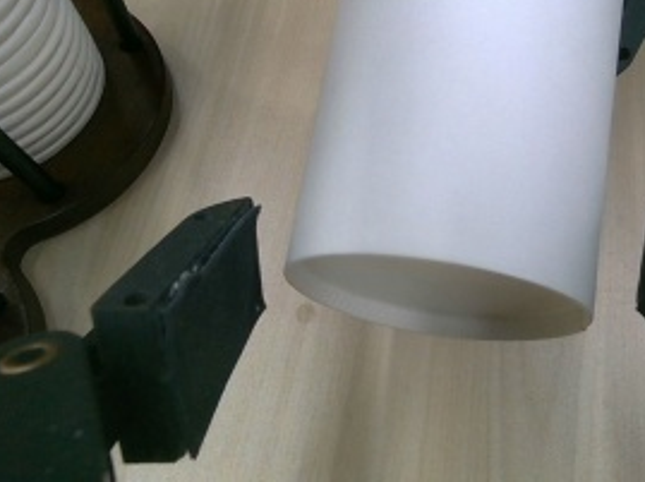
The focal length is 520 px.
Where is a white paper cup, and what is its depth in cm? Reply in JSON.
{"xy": [444, 241], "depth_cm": 7.5}
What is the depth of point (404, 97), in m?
0.082
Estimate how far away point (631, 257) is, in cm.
18.9
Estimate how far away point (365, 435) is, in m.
0.154
